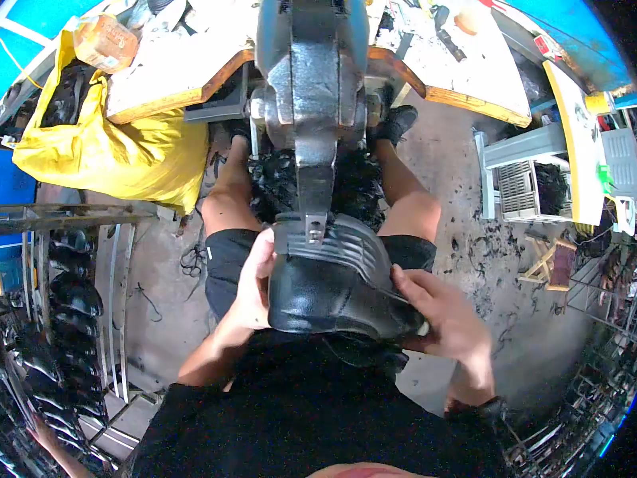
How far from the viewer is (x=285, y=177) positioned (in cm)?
71.1

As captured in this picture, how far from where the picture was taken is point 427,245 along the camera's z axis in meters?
0.546

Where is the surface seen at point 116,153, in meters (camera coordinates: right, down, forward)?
(-0.427, -0.189, 0.365)

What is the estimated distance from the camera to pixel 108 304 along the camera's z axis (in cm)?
82.5

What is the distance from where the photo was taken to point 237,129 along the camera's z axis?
74.1 centimetres

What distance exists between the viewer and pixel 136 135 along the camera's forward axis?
0.409m

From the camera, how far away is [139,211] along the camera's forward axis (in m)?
0.934

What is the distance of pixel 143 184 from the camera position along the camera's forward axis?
53.4cm

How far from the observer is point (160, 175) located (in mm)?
581

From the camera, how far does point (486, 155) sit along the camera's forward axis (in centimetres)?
106.3

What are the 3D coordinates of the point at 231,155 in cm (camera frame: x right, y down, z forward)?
(-28.0, -27.7, 73.2)
